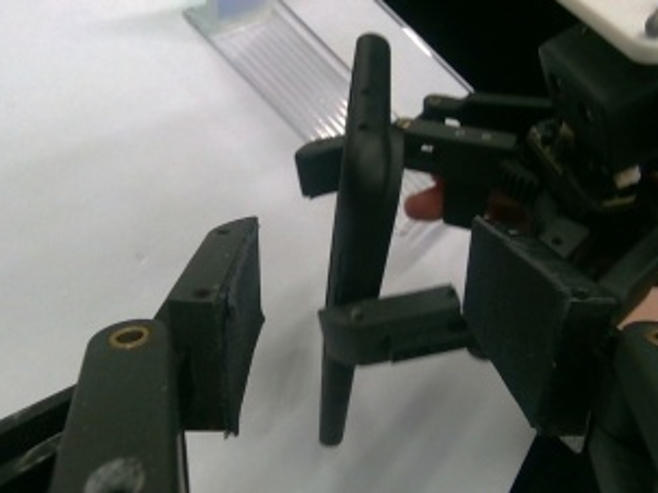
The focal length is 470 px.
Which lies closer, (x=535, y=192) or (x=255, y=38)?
(x=535, y=192)

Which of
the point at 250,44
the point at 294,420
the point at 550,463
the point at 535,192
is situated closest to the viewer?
the point at 535,192

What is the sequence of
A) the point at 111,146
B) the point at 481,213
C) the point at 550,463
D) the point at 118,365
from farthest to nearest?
the point at 550,463
the point at 111,146
the point at 481,213
the point at 118,365

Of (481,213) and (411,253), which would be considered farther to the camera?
(411,253)

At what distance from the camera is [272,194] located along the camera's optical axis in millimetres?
319

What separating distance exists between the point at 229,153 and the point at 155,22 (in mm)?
126

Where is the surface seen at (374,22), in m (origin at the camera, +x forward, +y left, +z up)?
(0.485, -0.047, 0.230)

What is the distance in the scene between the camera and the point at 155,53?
13.16 inches

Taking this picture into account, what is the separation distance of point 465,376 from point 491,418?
30 millimetres

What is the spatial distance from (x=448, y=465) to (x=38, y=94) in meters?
0.331

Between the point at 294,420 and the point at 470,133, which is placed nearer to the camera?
the point at 470,133

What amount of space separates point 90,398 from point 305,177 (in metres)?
0.149

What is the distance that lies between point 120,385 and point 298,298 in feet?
0.749

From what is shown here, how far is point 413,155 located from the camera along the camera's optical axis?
0.190m

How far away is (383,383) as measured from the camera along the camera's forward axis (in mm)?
286

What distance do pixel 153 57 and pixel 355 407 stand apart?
0.274 metres

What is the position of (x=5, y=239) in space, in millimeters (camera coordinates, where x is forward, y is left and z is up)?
(230, 162, 3)

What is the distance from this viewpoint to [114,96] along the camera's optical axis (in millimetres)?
301

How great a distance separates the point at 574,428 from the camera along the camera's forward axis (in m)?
0.073

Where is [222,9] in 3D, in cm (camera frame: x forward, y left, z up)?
(38.8, 8.9, 19.7)

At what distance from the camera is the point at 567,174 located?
158mm

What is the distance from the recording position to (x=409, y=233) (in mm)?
359

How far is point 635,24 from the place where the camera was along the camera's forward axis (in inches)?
5.14
